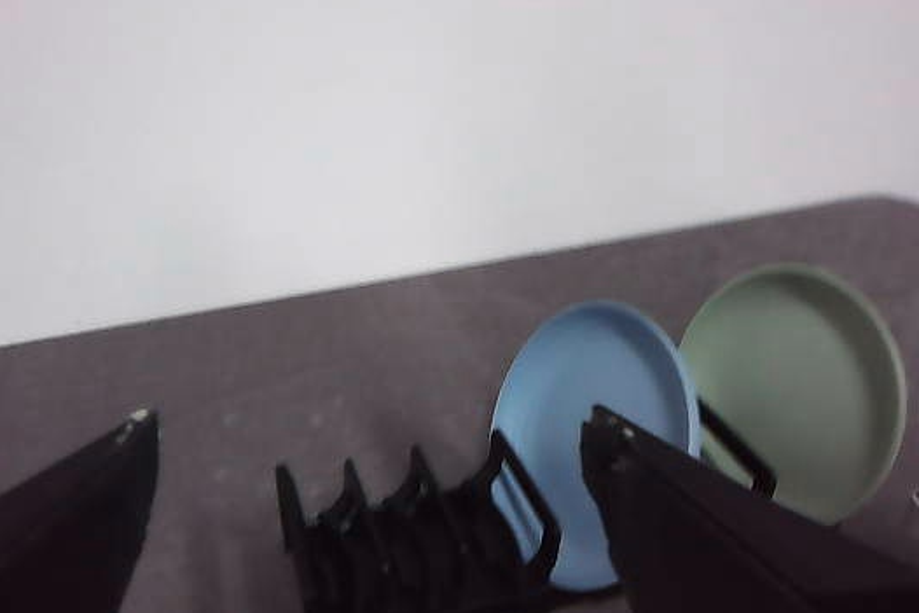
**Question:** Guess how far the pale green plate located at (792,357) is from the lens.
**Answer:** Looks like 24 in.

**Question:** In this image, is the pale green plate located at (792,357) narrower than 2 in?
**Answer:** no

**Question:** depth of the light blue plate located at (601,353)
**Answer:** I'd say 23 in.

